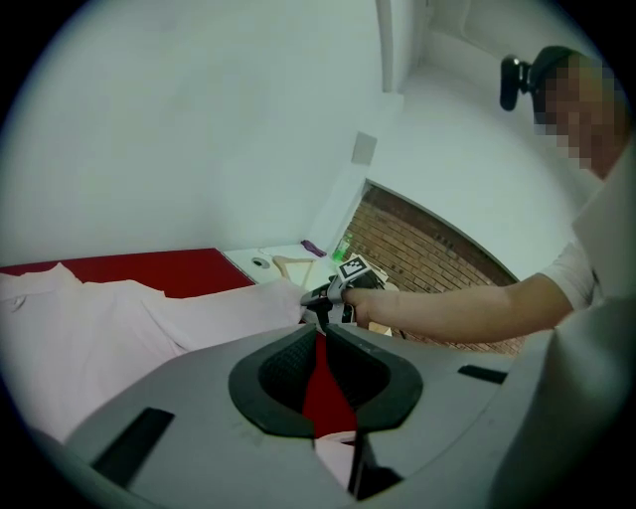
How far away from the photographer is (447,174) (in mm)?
866

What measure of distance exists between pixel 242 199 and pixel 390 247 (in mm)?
1115

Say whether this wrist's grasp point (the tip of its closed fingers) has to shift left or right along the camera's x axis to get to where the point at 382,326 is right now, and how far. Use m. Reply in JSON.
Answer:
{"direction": "right", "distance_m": 0.178}

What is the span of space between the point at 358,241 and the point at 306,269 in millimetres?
746

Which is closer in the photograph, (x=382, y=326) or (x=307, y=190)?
(x=382, y=326)

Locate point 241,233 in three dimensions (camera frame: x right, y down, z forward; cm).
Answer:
(-28.5, -6.6, 49.7)

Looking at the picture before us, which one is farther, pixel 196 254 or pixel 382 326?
pixel 382 326

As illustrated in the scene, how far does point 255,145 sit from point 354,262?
41.9 cm

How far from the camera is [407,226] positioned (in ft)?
3.695

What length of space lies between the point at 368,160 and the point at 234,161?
0.947 m

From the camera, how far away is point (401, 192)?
0.994 meters

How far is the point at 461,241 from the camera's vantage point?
38.93 inches

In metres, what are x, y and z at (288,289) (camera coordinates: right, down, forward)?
(-0.096, 0.111, 0.422)

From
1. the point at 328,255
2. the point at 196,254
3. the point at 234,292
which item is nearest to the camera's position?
the point at 234,292

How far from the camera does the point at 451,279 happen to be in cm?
103.8

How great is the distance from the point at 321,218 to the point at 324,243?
0.602 feet

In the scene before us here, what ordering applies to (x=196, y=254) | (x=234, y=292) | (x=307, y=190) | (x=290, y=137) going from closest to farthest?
(x=234, y=292) < (x=196, y=254) < (x=290, y=137) < (x=307, y=190)

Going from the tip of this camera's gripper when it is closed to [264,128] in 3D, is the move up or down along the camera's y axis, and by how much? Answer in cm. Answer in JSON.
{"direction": "up", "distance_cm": 40.7}

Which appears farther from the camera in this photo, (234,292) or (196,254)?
(196,254)

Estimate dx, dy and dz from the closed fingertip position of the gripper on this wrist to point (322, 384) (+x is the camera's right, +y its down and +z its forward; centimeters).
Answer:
(-0.7, 17.6, 10.0)

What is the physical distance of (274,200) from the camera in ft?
1.867

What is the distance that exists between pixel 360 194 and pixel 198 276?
1.142 metres

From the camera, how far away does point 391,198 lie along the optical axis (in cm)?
115.0

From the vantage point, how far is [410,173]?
0.953m

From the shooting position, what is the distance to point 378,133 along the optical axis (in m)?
0.824

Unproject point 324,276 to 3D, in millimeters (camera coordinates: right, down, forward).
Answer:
(11, 113, 663)

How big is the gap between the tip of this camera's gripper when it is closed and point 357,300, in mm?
182
